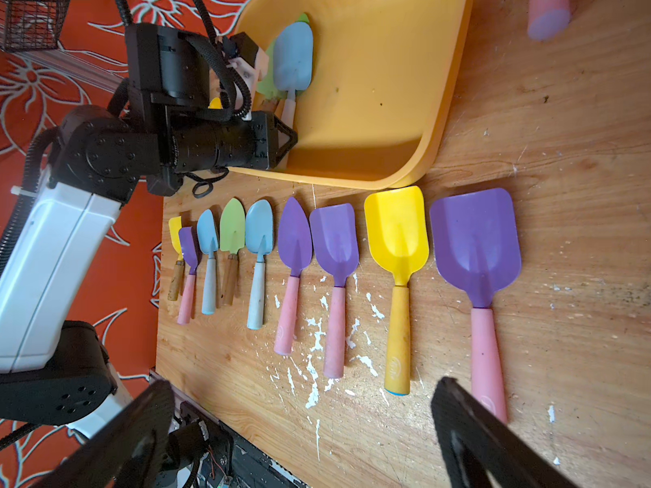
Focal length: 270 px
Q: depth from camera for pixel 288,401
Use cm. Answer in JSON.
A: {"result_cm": 42.2}
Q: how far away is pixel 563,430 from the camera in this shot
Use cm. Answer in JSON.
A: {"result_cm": 23.8}
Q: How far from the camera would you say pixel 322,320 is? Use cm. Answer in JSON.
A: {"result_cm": 39.0}
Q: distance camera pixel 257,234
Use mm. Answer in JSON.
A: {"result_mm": 474}
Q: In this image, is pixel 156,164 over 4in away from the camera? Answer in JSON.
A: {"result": true}
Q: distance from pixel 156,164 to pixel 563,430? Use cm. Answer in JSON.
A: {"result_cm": 41.3}
